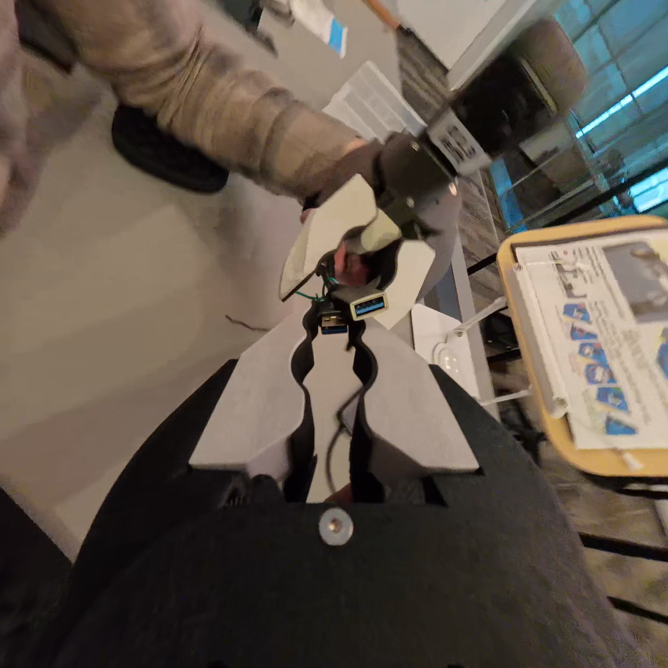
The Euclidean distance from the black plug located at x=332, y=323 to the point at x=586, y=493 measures 3.23 m.
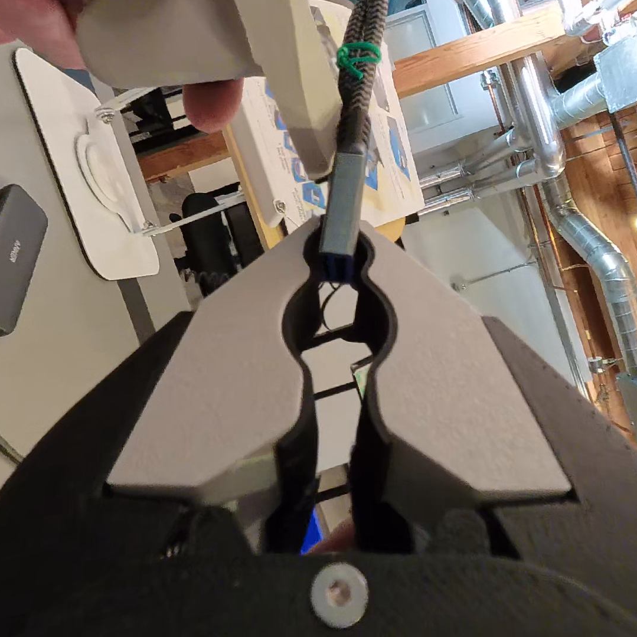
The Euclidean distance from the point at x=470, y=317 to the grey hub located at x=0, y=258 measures 0.32 m.
